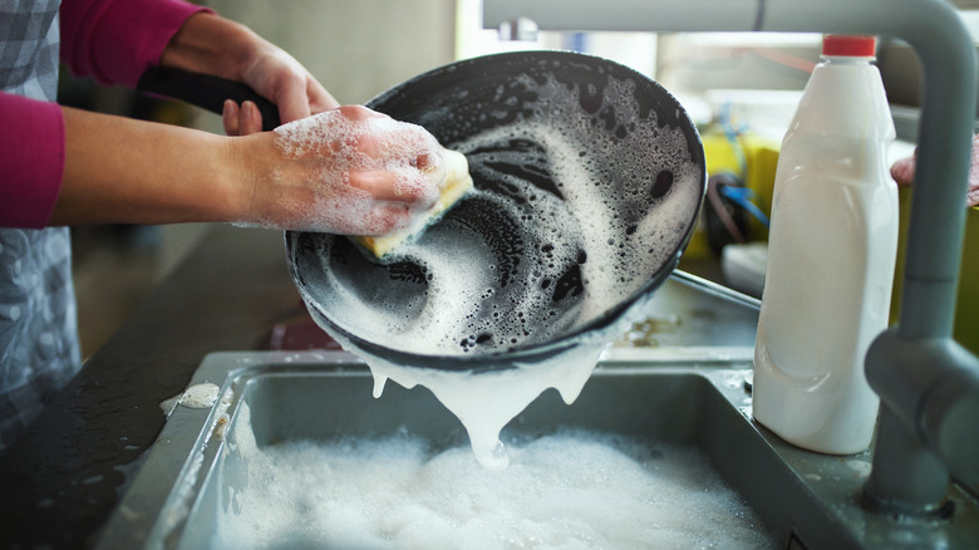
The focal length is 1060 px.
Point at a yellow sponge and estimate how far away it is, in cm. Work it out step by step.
Position in the image: (442, 205)
Edges: (374, 255), (468, 167)
Apparent span = √((468 − 374)² + (255 − 167)²) = 129 px
Physical span ≈ 8.9 cm
Distance from the camera = focal length × physical span ÷ apparent span = 1060 × 8.9 ÷ 129 = 73.1 cm
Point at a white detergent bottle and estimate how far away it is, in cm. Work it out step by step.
Position in the image: (829, 258)
Edges: (813, 450), (851, 39)
Apparent span = √((851 − 813)² + (450 − 39)²) = 413 px
Physical span ≈ 25.4 cm
Distance from the camera = focal length × physical span ÷ apparent span = 1060 × 25.4 ÷ 413 = 65.2 cm
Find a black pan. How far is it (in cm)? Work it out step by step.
Position in the image: (522, 217)
Edges: (338, 338), (680, 108)
Apparent span = √((680 − 338)² + (338 − 108)²) = 412 px
Physical span ≈ 28.3 cm
Distance from the camera = focal length × physical span ÷ apparent span = 1060 × 28.3 ÷ 412 = 72.8 cm
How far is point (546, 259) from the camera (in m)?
0.740
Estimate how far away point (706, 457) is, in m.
0.809
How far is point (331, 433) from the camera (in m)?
0.843
